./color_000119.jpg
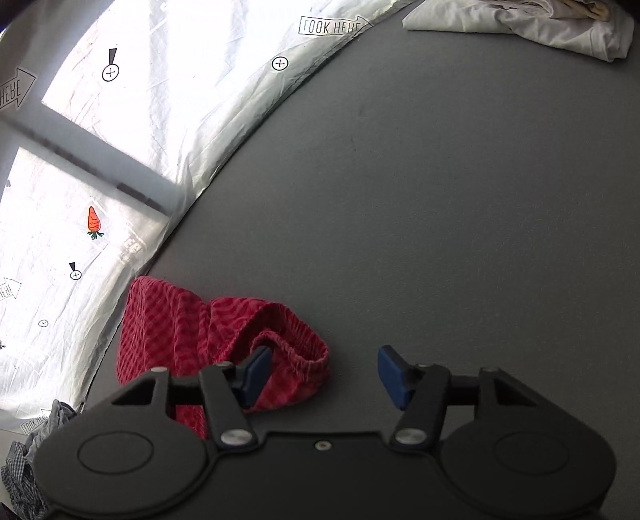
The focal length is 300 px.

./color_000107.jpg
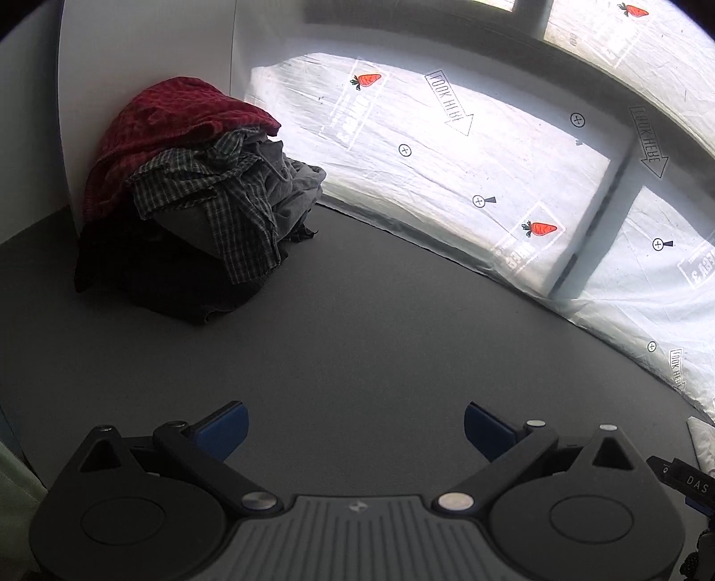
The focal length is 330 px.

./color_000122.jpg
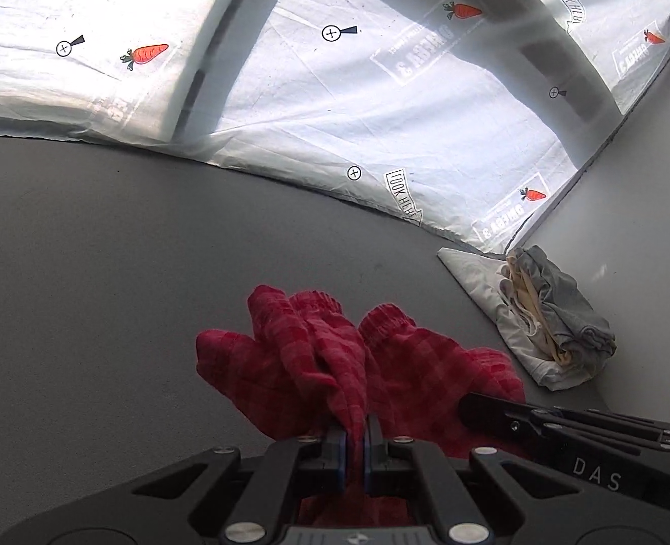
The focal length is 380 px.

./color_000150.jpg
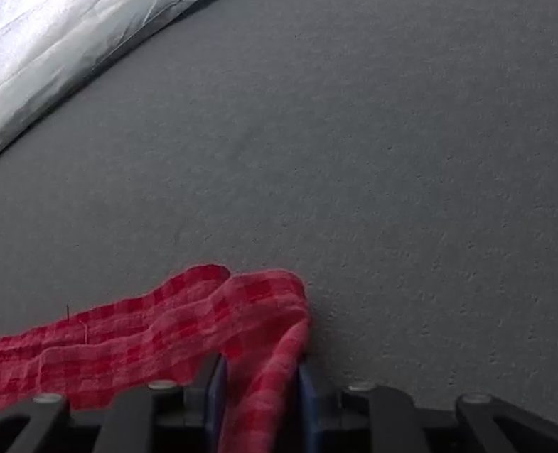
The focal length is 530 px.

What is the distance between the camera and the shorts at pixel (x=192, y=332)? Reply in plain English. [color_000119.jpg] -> From where the picture was taken, the shorts at pixel (x=192, y=332) is about 31.2 centimeters away.
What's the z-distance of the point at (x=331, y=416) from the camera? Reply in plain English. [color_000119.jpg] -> From where the picture was taken, the point at (x=331, y=416) is about 20.9 centimeters away.
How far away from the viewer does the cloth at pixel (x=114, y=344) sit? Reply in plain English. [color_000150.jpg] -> Relative to the camera, the cloth at pixel (x=114, y=344) sits at a depth of 18.4 centimeters.
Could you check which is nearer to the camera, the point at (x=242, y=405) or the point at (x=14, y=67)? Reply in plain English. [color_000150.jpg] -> Measured from the camera, the closer of the point at (x=242, y=405) and the point at (x=14, y=67) is the point at (x=242, y=405).
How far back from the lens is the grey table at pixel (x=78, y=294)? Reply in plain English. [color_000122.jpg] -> The estimated depth of the grey table at pixel (x=78, y=294) from the camera is 28.9 centimeters.
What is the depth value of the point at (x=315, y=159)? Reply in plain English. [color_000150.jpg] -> The distance from the camera to the point at (x=315, y=159) is 23.0 centimeters.
